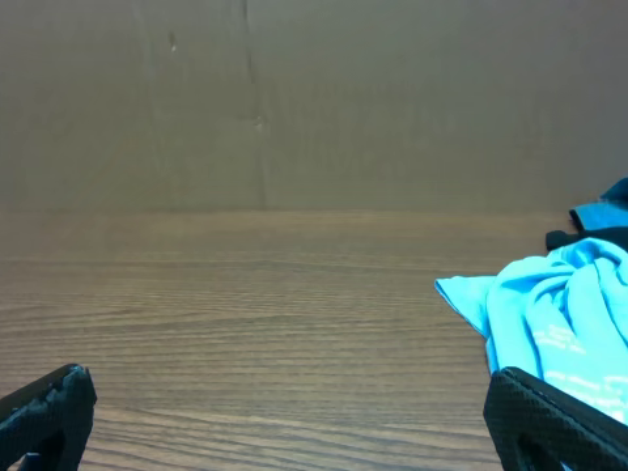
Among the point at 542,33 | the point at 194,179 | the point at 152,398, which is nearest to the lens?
the point at 152,398

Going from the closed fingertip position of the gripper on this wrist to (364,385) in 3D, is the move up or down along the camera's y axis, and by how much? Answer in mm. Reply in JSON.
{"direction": "down", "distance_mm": 82}

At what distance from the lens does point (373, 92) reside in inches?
21.72

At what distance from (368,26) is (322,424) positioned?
0.446m

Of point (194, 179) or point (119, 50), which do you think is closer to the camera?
point (119, 50)

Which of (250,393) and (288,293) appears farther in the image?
(288,293)

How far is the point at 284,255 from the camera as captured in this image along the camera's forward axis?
517 mm

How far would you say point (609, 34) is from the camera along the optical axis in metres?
0.510

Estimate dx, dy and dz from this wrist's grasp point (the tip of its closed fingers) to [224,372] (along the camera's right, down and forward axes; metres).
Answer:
(-0.068, 0.078, 0.251)

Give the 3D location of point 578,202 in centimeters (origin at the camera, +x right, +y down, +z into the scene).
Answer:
(36.9, -4.6, 61.0)

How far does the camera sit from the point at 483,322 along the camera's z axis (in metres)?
0.394

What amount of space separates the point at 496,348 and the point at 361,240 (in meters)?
0.240

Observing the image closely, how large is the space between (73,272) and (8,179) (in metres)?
0.283

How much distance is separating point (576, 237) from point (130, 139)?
59.4cm

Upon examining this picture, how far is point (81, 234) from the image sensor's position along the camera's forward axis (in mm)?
583

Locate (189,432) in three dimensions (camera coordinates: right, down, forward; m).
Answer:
(-0.089, 0.140, 0.295)

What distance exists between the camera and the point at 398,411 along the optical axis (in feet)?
1.018

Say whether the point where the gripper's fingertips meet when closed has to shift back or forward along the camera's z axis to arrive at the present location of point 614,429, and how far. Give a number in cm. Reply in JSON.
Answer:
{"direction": "back", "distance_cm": 2.9}

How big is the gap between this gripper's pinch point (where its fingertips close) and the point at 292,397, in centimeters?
24.5

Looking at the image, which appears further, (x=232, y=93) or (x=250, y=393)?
(x=232, y=93)

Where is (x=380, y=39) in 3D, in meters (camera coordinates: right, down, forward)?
(0.080, -0.239, 0.521)

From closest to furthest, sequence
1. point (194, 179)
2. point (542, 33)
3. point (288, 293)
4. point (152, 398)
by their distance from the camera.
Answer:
point (152, 398) < point (288, 293) < point (542, 33) < point (194, 179)

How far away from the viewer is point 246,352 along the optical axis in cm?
36.7

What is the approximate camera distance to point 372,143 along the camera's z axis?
1.918 ft

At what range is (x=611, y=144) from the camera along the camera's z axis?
569mm

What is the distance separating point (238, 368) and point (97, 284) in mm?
224

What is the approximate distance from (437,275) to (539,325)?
5.68 inches
